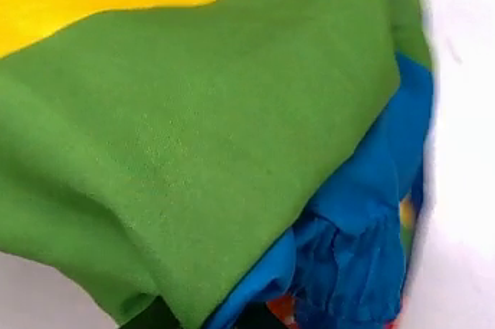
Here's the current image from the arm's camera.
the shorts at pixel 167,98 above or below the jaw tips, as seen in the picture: above
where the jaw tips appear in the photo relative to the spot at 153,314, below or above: above
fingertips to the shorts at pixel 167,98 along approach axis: 1.7 centimeters
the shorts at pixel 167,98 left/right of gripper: left
